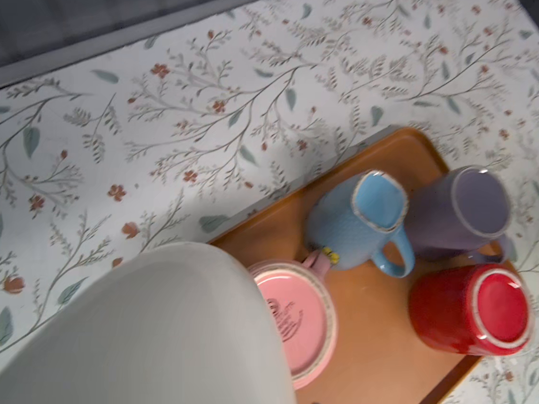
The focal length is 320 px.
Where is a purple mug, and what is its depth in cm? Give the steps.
Pixel: (458, 217)
Edges: (458, 168), (458, 254)
Size in the image = 254 − 168 = 86 px
True size ≈ 8.5 cm
Distance from the camera = focal length × true size / size in the image = 320 × 8.5 / 86 = 31.6 cm
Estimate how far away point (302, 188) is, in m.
0.364
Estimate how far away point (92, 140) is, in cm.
33.5
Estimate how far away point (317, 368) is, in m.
0.221
